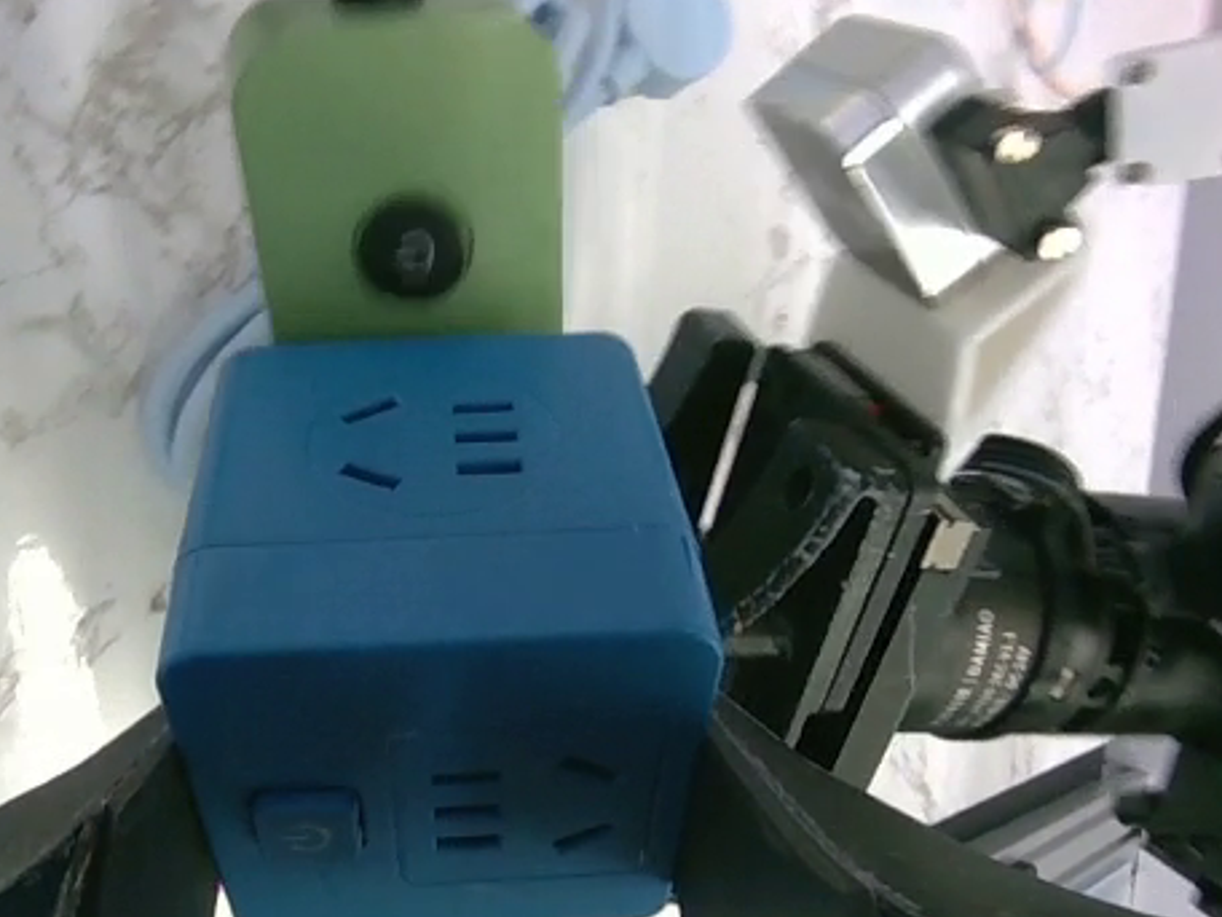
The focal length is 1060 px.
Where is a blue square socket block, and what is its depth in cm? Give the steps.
Pixel: (440, 658)
Edge pixels: (163, 644), (715, 626)
Size in pixels = sqrt((715 - 163)^2 + (644 - 626)^2) = 552 px
True size ≈ 5.6 cm
Distance = focal length * true size / size in pixels = 1060 * 5.6 / 552 = 10.8 cm
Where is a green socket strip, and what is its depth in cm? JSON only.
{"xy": [400, 130], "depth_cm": 12.5}
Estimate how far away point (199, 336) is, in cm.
26.2
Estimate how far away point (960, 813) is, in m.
0.586
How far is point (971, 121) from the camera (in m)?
0.161
